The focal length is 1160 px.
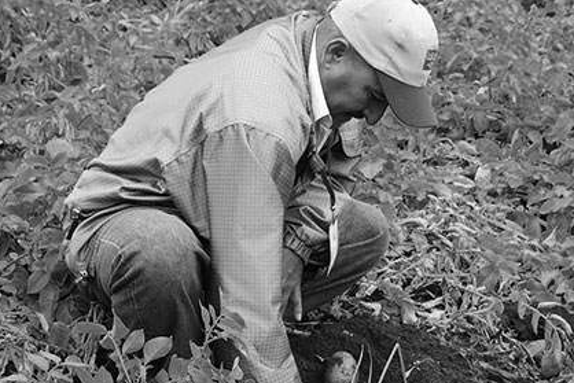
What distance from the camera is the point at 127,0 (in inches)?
199

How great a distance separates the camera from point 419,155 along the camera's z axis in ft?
13.7

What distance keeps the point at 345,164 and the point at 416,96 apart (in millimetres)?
470

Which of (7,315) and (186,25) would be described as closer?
(7,315)

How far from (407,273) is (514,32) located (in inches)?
69.1

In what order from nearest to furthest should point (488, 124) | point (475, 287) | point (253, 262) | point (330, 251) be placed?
point (253, 262) → point (330, 251) → point (475, 287) → point (488, 124)

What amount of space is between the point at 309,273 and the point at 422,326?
50 cm

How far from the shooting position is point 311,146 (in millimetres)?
2572

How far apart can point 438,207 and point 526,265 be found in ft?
1.42

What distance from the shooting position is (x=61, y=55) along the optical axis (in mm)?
4168

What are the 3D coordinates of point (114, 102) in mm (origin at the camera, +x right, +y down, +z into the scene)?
(-574, -298, 3864)

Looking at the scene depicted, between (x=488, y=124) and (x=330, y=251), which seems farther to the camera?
(x=488, y=124)

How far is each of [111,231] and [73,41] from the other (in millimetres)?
1878

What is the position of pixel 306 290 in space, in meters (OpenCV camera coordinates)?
(0.05, 0.26, 3.03)

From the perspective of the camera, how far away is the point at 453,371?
10.3ft

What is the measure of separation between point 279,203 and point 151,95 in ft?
1.68

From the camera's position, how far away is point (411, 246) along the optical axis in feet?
12.0

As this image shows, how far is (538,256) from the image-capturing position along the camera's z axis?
3479mm

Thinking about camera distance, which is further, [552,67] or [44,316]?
[552,67]

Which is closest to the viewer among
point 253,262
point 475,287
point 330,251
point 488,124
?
point 253,262

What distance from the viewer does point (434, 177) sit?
13.2 feet

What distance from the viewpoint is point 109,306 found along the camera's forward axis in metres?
2.83

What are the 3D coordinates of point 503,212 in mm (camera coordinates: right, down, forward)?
(725, 69, 3937)
